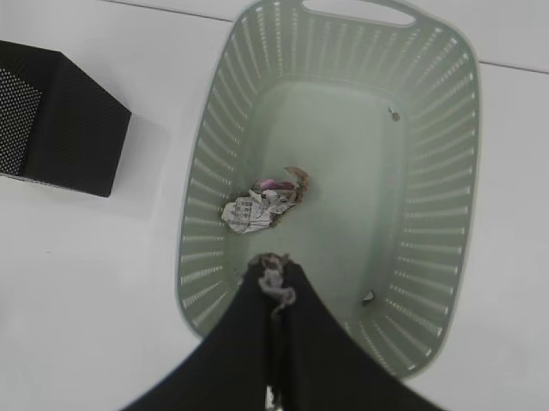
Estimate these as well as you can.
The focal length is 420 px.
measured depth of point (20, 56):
24.6 centimeters
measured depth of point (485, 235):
32.0 centimeters
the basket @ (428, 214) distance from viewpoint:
27.8 centimeters
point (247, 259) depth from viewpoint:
31.7 centimeters
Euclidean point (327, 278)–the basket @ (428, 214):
8.8 centimeters
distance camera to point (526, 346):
30.7 centimeters
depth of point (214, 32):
34.6 centimeters
